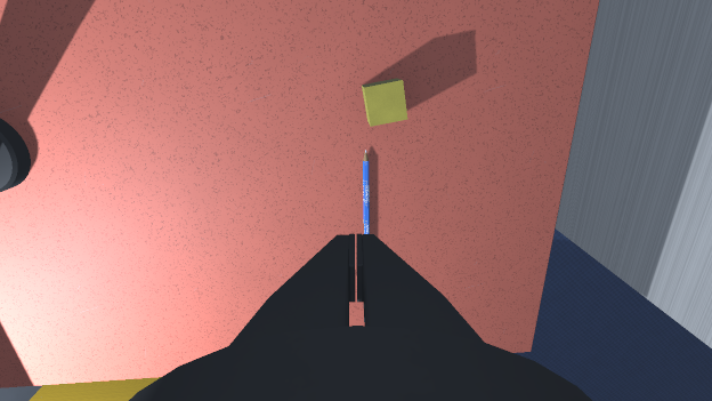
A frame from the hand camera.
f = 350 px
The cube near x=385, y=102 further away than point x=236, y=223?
No
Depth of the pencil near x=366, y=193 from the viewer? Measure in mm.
I'd say 415 mm.
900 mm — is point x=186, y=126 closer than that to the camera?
Yes
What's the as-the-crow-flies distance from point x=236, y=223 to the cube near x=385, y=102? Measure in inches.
I get 9.1 in.
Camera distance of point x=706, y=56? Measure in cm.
Depth: 52.3 cm.
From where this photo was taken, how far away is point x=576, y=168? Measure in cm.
Its depth is about 82.8 cm.
